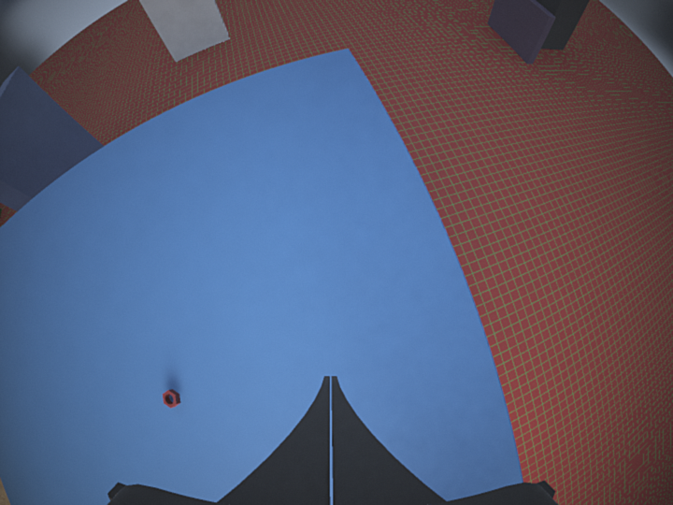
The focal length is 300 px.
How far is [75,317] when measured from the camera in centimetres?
27.1

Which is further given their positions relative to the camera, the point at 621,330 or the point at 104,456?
the point at 621,330

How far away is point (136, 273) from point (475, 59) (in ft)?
6.081

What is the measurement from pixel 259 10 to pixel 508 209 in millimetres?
2088

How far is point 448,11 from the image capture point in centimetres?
150.5

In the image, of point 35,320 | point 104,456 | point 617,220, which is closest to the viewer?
point 104,456

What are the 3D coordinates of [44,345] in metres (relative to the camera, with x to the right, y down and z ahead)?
(-0.411, 0.131, 0.263)

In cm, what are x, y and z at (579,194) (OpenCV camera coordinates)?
(115.8, -27.8, 107.8)

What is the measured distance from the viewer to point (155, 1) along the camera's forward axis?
3.476 feet

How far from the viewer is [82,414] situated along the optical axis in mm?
236

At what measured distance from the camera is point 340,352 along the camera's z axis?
246 mm

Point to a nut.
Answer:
(168, 400)

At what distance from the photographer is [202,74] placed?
144.9 centimetres

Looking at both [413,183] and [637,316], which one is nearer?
[413,183]

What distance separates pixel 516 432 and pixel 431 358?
102.7 cm

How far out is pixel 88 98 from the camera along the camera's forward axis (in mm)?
1583

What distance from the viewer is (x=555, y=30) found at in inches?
47.38

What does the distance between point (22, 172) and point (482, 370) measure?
5.080 ft
